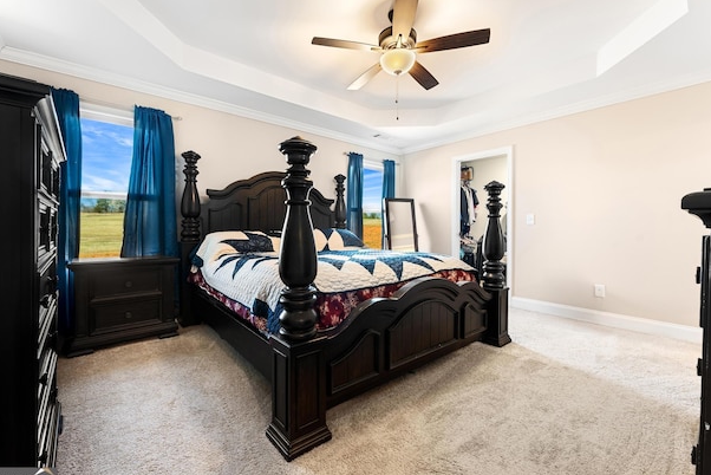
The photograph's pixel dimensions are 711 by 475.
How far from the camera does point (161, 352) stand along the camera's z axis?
246 cm

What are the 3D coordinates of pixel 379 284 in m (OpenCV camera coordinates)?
(0.15, 0.29, 1.89)

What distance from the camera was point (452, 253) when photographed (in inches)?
188

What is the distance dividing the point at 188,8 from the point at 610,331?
4590 millimetres

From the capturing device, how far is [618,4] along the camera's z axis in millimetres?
2169

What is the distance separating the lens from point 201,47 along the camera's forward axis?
2845 millimetres

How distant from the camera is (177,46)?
107 inches

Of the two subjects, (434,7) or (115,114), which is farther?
(115,114)

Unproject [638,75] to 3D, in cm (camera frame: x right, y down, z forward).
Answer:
(254, -146, 276)

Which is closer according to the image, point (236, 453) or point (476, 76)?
point (236, 453)

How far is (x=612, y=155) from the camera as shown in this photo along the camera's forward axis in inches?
125

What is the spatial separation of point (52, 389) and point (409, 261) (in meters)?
1.95

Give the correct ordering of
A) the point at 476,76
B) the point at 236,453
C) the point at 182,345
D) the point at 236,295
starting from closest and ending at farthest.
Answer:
the point at 236,453 < the point at 236,295 < the point at 182,345 < the point at 476,76

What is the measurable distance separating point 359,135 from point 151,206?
9.25ft

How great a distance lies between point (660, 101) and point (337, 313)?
143 inches

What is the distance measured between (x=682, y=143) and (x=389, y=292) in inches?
123

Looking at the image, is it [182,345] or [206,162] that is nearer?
[182,345]

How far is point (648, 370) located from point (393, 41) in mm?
2953

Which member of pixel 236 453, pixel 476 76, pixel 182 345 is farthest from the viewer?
pixel 476 76

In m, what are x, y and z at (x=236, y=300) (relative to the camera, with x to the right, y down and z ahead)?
(-0.78, 0.42, 2.05)

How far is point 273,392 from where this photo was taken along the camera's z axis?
1495mm

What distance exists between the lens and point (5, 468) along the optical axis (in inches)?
33.5

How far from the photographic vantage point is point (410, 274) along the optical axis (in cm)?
208
